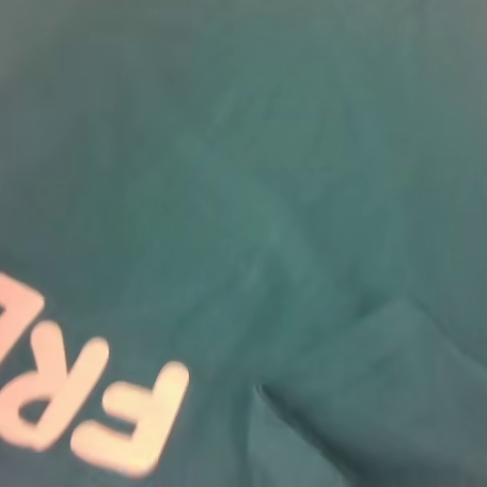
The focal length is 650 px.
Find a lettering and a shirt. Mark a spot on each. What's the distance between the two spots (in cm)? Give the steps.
Lettering: at (36, 376), depth ≈ 27.1 cm
Shirt: at (271, 168), depth ≈ 34.7 cm
Gap in the image plane ≈ 13.6 cm
Depth gap = 34.7 - 27.1 = 7.6 cm
Distance = sqrt(gap in the image plane^2 + depth gap^2) = sqrt(13.6^2 + 7.6^2) = 15.6 cm
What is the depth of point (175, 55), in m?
0.393
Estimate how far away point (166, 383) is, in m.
0.272
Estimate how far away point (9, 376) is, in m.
0.270
